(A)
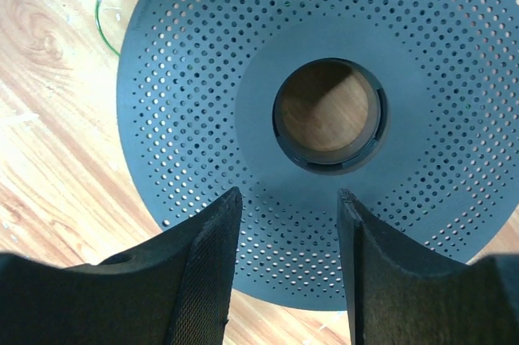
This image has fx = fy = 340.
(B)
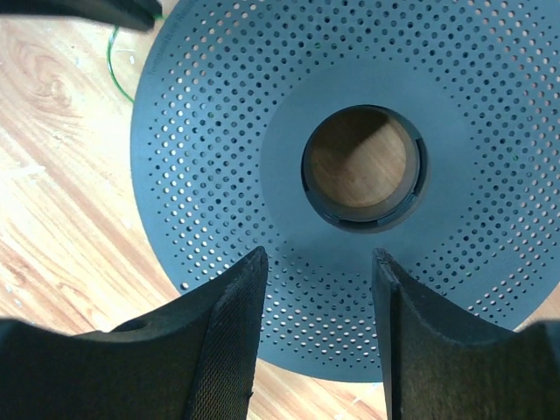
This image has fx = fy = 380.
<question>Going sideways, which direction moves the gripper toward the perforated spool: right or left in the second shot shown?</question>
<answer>Right.</answer>
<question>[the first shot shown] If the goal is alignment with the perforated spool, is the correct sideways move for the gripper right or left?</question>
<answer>Right.</answer>
